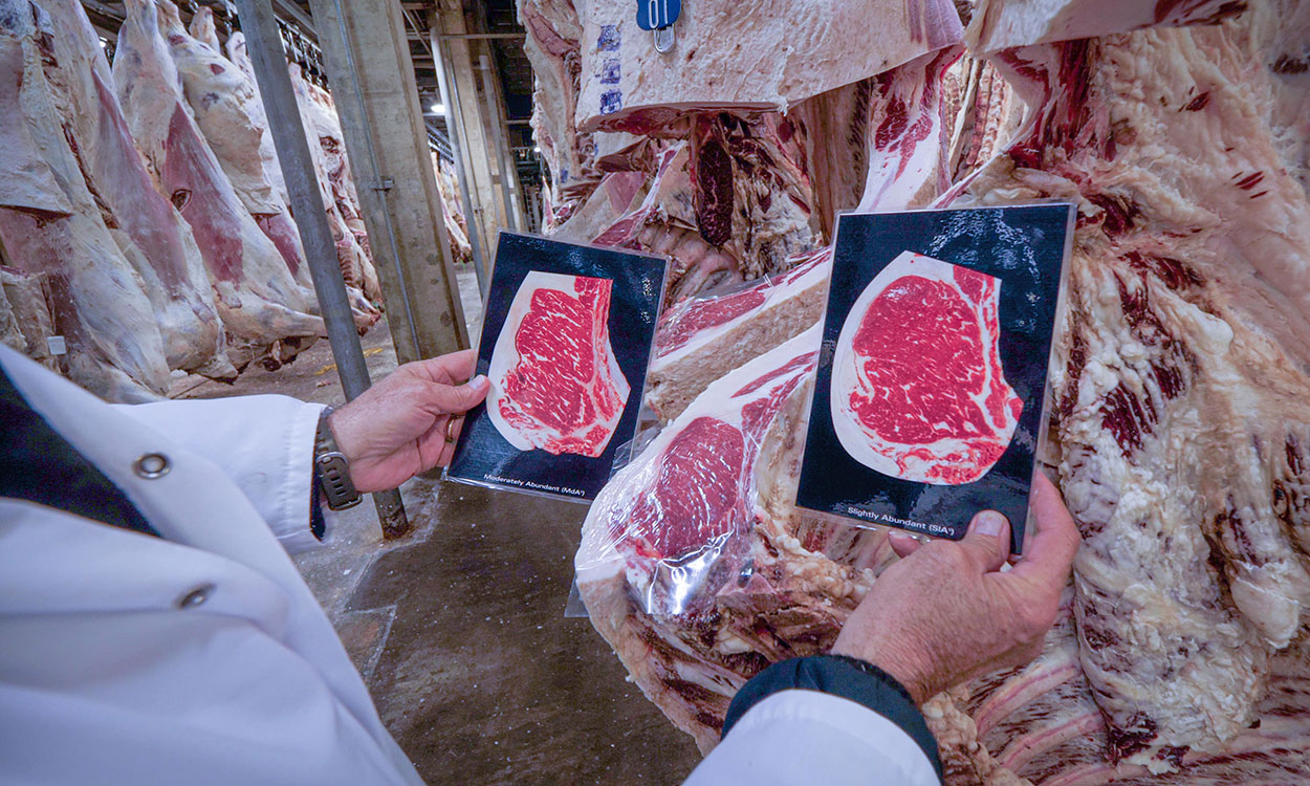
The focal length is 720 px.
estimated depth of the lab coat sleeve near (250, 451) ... 0.525 m
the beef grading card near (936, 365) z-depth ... 0.439 m
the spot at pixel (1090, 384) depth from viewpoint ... 0.452 m
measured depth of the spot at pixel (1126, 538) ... 0.447 m
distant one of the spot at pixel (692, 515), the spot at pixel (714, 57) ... The spot at pixel (714, 57)
